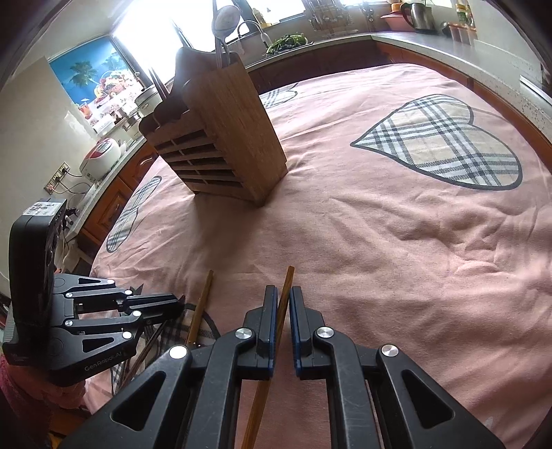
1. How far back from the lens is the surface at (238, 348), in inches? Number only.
2.6
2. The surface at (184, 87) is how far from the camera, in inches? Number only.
4.6
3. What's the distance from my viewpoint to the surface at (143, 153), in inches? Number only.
41.5
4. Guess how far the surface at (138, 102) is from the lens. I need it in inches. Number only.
46.8
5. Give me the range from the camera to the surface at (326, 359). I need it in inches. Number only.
2.6
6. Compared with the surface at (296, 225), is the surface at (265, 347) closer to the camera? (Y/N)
Y
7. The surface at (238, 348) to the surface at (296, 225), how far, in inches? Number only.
4.8
